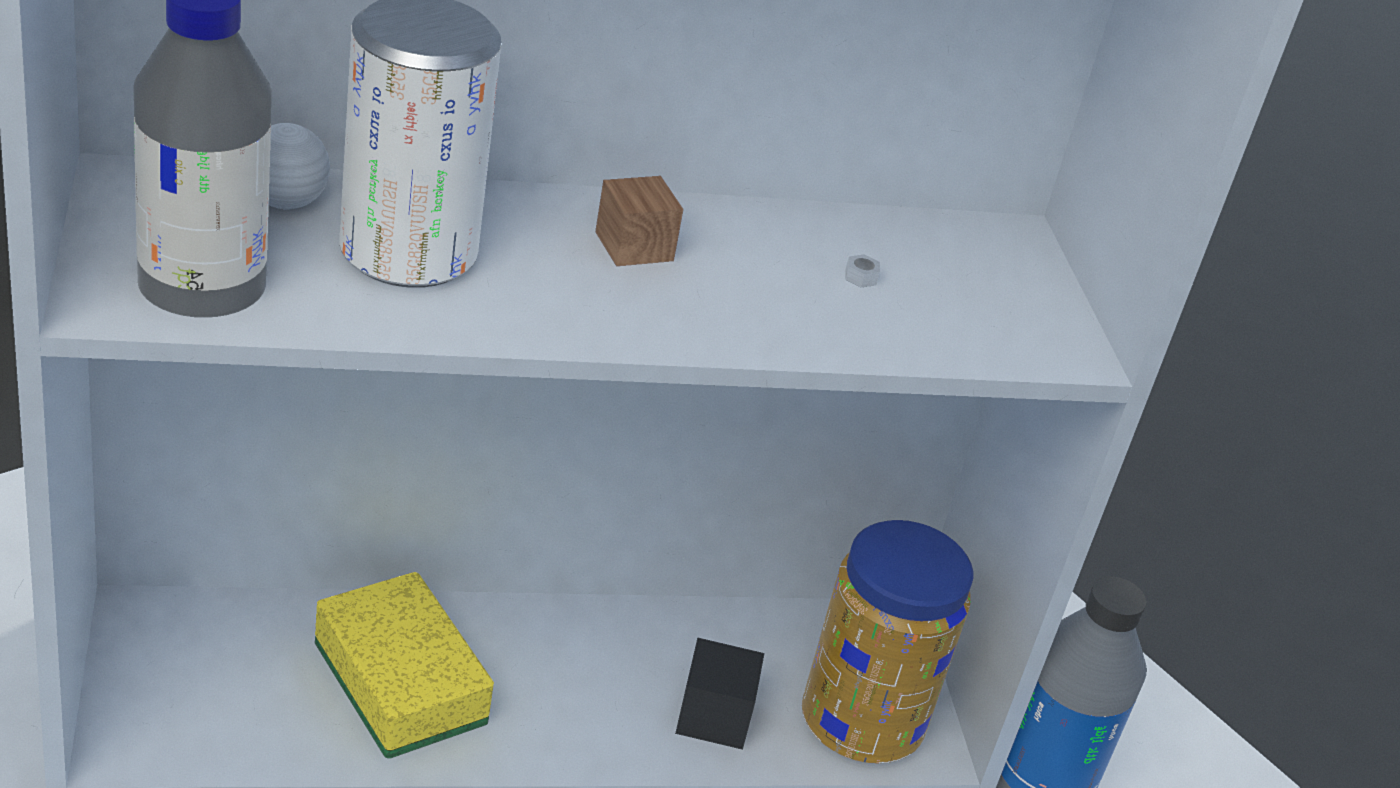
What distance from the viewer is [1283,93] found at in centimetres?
387.6

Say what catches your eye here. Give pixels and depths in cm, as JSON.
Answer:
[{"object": "can", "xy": [417, 139], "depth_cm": 83.2}, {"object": "cube", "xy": [720, 693], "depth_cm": 106.4}]

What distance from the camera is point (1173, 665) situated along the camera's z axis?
8.040ft

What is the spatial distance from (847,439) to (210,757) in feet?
1.324

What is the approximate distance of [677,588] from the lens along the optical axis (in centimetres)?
117.6

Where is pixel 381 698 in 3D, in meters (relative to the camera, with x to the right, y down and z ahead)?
(-0.174, 0.166, 1.027)

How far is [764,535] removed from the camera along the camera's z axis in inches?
45.61

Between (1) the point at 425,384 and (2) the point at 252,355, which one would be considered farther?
(1) the point at 425,384

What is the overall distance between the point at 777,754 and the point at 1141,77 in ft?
1.427

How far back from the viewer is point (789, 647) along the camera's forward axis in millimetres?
1160

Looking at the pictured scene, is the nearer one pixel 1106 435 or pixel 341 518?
pixel 1106 435

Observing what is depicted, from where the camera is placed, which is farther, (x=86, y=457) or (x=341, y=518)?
(x=341, y=518)

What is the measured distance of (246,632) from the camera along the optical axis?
1096 mm

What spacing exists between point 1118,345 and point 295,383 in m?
0.442

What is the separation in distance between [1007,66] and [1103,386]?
17.9 centimetres

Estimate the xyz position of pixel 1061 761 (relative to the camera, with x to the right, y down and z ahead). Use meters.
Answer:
(0.204, 0.207, 1.061)

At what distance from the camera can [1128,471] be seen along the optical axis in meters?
2.766

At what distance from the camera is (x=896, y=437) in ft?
3.686
